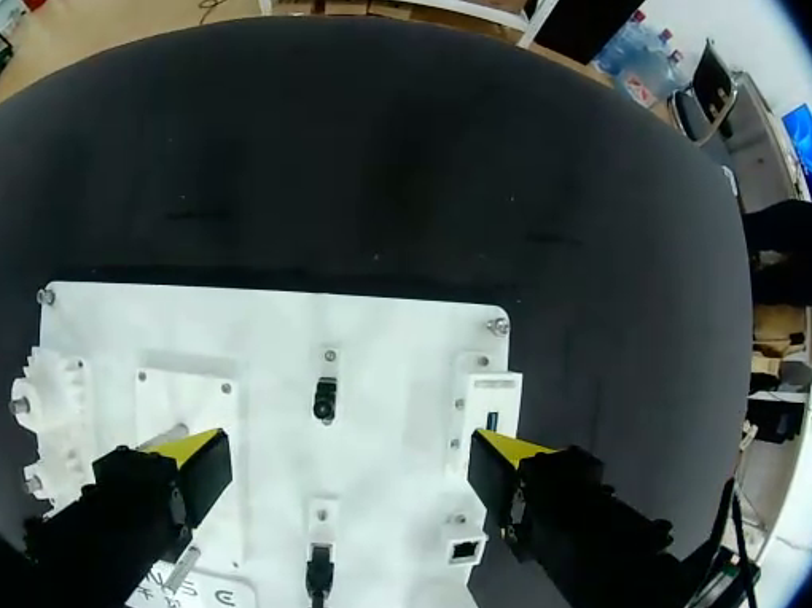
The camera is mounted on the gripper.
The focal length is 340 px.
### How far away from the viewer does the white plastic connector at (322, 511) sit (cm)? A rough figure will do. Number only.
16

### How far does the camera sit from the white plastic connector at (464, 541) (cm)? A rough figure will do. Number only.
15

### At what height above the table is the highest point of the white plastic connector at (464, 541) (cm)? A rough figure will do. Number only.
3

